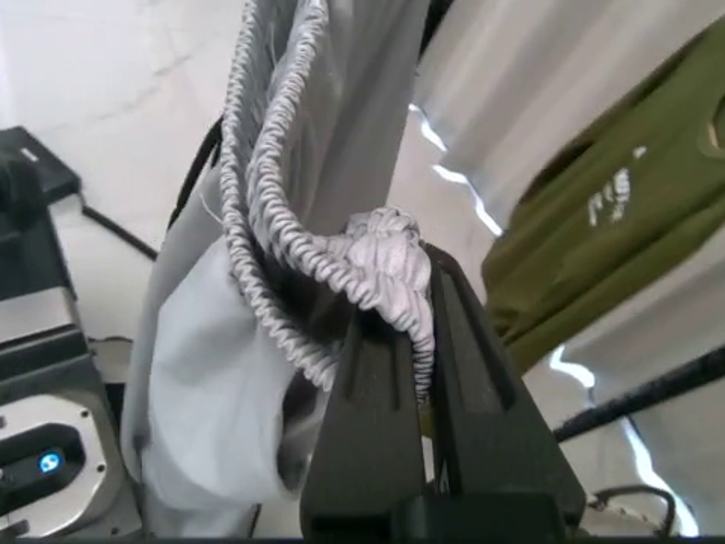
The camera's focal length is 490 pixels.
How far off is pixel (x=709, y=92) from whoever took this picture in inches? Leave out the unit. 21.6
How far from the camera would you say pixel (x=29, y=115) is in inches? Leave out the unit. 48.2
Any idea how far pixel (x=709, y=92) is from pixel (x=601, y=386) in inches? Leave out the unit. 43.9
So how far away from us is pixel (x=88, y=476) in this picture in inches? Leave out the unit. 19.2
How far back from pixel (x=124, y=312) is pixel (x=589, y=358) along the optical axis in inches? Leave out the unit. 15.8
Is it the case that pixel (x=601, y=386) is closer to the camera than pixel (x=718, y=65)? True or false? false
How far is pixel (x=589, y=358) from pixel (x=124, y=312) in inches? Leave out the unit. 50.8
